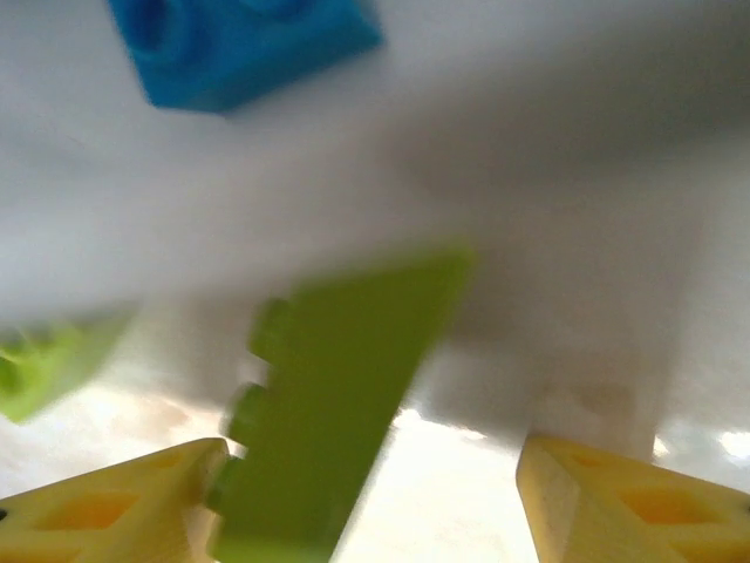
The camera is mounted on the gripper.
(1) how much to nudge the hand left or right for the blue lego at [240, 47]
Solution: Maybe 1.9 cm left.
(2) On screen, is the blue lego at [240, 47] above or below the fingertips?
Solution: The blue lego at [240, 47] appears above the fingertips in the photo.
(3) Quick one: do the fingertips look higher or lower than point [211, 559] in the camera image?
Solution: In the camera image, the fingertips appear higher than point [211, 559].
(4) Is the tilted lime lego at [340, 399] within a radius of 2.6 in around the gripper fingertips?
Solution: Yes.
